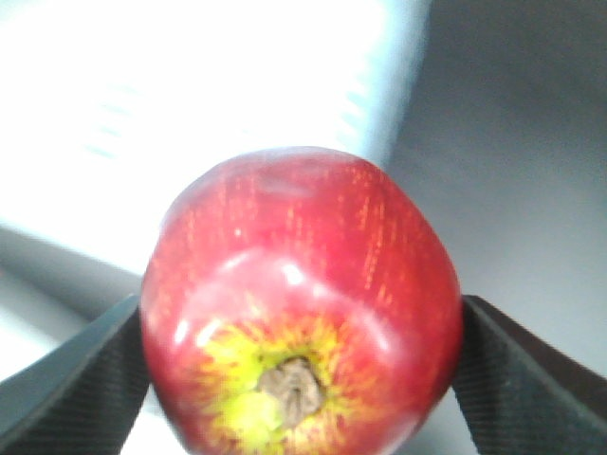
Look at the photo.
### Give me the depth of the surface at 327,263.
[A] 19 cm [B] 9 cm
[B] 9 cm

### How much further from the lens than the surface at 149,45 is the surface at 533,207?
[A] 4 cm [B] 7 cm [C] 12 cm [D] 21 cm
[B] 7 cm

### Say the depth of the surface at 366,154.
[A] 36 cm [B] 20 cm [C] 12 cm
[A] 36 cm

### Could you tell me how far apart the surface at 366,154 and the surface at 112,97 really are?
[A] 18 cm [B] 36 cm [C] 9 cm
[A] 18 cm

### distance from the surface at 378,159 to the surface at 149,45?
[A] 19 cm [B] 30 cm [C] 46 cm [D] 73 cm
[A] 19 cm

